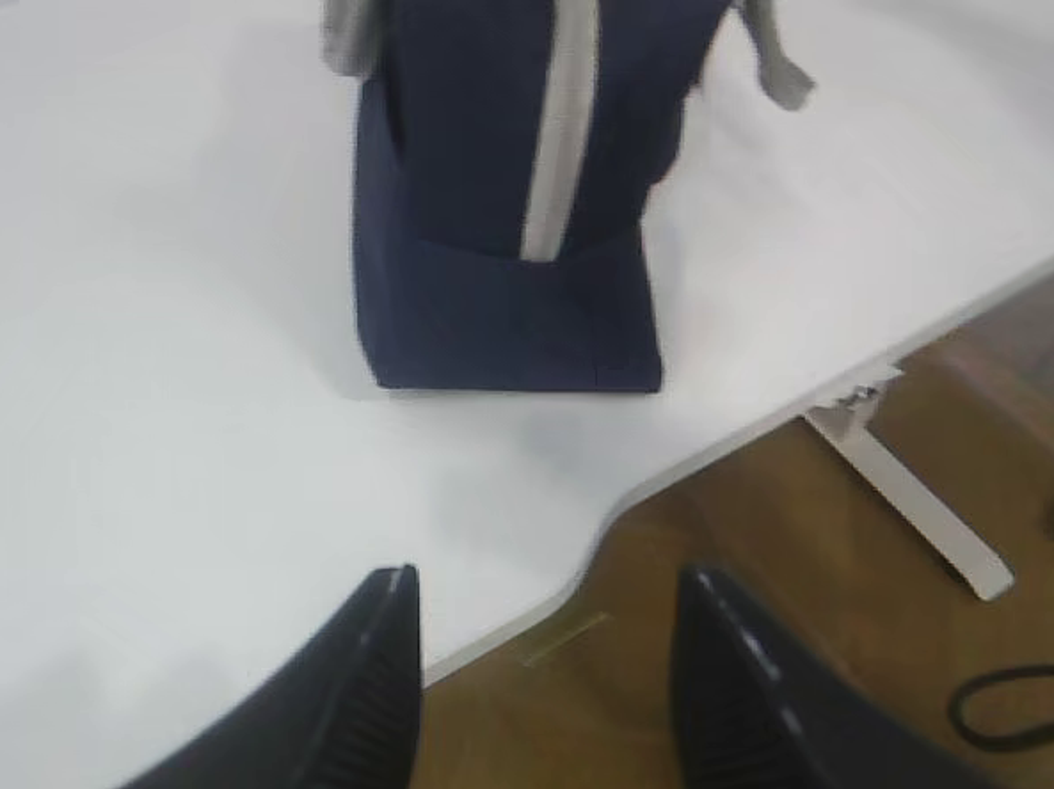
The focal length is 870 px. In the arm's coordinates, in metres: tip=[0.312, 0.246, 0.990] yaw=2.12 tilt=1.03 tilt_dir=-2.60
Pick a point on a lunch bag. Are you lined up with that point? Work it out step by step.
Lunch bag: at (498, 267)
Spot straight below the gripper: below the picture
Gap right in the picture ~ -0.015 m
Gap up in the picture ~ 0.192 m
Picture right, in the arm's axes = (cos(yaw), sin(yaw)) = (cos(2.12), sin(2.12)) = (-0.522, 0.853)
Picture up, in the arm's axes = (-sin(yaw), cos(yaw)) = (-0.853, -0.522)
Move = gap right * picture right + gap up * picture up = -0.015 * (-0.522, 0.853) + 0.192 * (-0.853, -0.522) = (-0.156, -0.113) m
Goal = tip + move = (0.312, 0.246) + (-0.156, -0.113) = (0.156, 0.133) m
Distance to move = sqrt((-0.156)**2 + (-0.113)**2) = 0.193 m
Lined up (within 0.02 m)? 0.193 >= 0.02, so no
